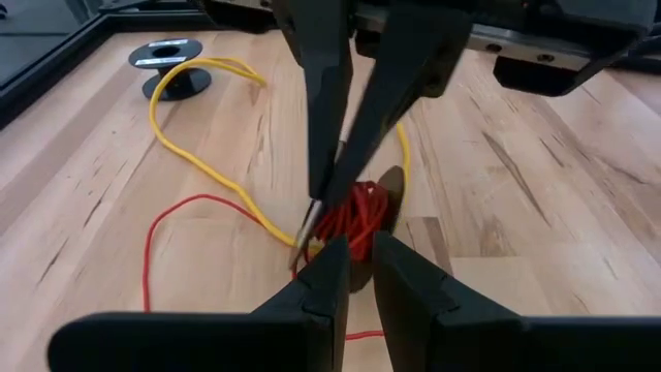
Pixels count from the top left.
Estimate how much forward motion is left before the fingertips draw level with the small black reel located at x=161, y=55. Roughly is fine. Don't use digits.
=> twenty-five centimetres
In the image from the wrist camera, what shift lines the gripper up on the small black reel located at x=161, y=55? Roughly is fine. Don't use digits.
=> left by eighteen centimetres, up by seven centimetres
